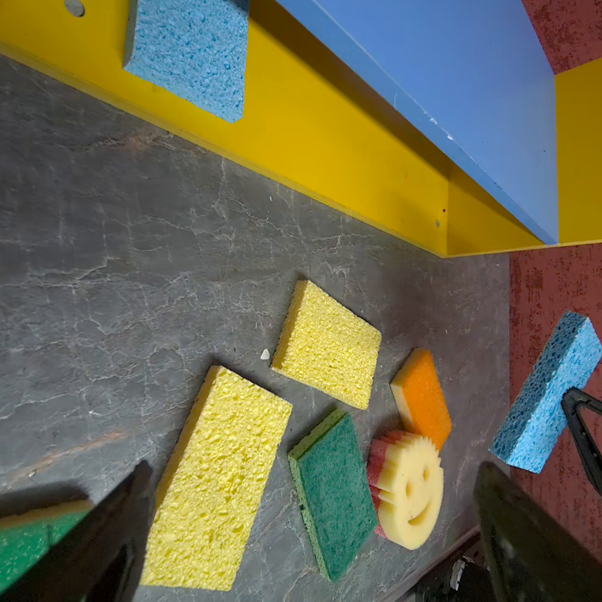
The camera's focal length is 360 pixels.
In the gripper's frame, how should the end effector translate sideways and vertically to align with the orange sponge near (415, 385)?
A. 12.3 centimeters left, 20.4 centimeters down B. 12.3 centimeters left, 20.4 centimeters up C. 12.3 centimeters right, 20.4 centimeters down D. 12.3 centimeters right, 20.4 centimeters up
C
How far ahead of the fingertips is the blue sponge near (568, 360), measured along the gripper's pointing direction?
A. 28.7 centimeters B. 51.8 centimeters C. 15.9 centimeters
C
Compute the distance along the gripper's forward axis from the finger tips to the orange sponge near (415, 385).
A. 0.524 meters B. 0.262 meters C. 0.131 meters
B
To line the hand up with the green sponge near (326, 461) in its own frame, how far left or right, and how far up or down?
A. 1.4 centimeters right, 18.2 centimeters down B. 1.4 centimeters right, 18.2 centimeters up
A
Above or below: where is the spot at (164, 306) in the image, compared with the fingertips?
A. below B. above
B
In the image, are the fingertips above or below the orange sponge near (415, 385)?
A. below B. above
A
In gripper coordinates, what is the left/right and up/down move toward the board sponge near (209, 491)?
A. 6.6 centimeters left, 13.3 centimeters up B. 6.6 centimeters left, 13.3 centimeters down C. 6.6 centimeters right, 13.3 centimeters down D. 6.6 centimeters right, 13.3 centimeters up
B
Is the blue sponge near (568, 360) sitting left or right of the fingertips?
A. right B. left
A
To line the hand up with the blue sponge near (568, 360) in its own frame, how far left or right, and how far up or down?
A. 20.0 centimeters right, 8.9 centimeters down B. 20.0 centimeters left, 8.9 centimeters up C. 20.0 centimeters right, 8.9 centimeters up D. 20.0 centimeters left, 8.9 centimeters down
A
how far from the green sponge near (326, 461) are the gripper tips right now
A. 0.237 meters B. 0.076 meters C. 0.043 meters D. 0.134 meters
A
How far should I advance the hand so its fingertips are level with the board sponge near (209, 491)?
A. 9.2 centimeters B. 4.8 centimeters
A
